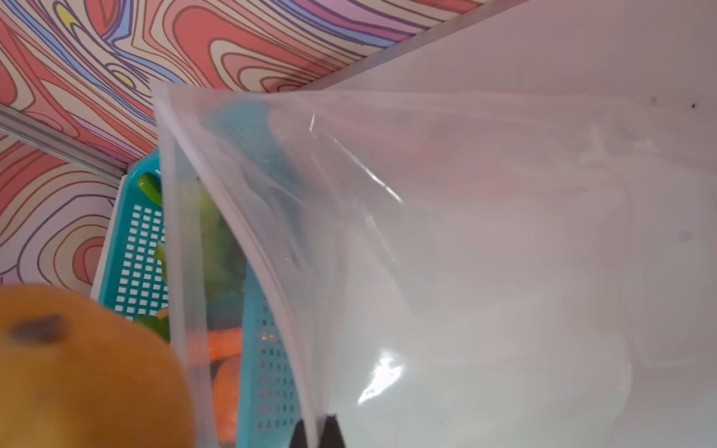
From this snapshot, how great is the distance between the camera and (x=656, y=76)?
301 mm

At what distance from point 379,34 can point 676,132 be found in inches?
12.08

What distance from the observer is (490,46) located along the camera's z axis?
0.382 metres

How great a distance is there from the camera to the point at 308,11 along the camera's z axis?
0.440 m

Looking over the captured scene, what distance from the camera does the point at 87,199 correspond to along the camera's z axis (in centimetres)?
72.5

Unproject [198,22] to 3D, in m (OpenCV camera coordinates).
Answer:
(-0.205, -0.240, 0.456)

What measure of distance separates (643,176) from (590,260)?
6.5 cm

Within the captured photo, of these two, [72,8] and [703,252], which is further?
[72,8]

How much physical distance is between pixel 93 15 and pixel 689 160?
0.626 meters

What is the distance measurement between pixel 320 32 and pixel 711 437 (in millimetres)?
474

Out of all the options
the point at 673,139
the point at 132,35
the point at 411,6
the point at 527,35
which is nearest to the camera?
the point at 673,139

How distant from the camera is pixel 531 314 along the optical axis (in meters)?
0.290

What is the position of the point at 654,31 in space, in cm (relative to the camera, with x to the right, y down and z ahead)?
(22.2, -13.7, 31.2)

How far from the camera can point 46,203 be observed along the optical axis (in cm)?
66.2

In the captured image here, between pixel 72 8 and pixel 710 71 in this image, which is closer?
pixel 710 71

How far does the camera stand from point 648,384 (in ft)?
0.813

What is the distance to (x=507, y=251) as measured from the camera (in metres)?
0.313

